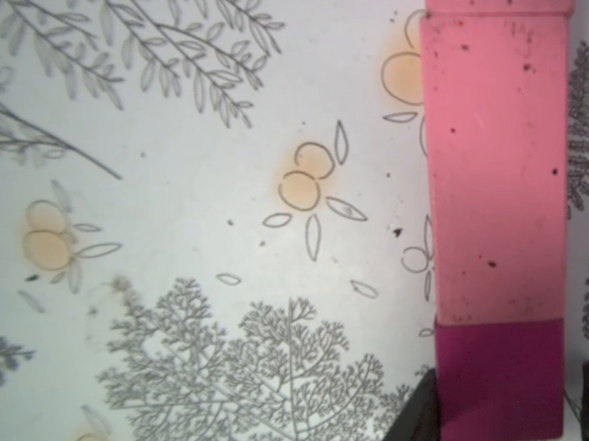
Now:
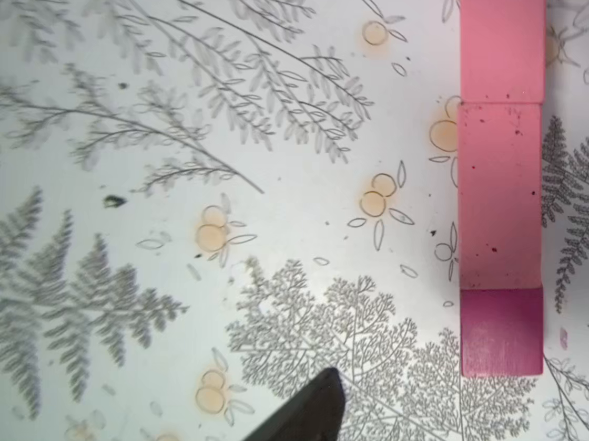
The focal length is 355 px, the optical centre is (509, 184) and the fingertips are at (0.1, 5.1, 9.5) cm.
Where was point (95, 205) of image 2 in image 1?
out of view
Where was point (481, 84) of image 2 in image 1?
out of view
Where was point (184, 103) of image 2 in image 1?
out of view
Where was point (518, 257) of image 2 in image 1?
[529, 275]
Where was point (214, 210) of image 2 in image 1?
[45, 208]
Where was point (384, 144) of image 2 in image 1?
[307, 94]
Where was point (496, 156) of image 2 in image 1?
[491, 110]
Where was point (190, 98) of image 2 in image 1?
out of view
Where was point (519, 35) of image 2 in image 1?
out of view
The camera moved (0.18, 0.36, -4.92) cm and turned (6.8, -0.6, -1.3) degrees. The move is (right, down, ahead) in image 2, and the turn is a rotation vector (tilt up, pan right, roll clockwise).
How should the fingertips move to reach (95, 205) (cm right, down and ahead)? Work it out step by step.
In image 1: out of view, so can't triangulate
Depth by eye ≈ 13.1 cm
Right of the camera = (x - centre x) · depth / focal length = (95 - 509) · 13.1 / 355 = -15.3 cm
Down from the camera = (y - centre y) · depth / focal length = (205 - 184) · 13.1 / 355 = 0.8 cm
Offset = (right, down, depth) - fingertips = (-15.3, 0.8, 13.1) - (0.1, 5.1, 9.5) = (-15.4, -4.3, 3.6) cm
Would the fingertips close on that exact spot? no
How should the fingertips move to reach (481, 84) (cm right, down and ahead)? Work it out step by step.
In image 1: out of view, so can't triangulate
Depth by eye ≈ 11.9 cm
Right of the camera ≈ -0.9 cm
Down from the camera ≈ -3.1 cm
Offset = (right, down, depth) - fingertips = (-0.9, -3.1, 11.9) - (0.1, 5.1, 9.5) = (-1.0, -8.2, 2.4) cm
Would the fingertips close on that exact spot? no
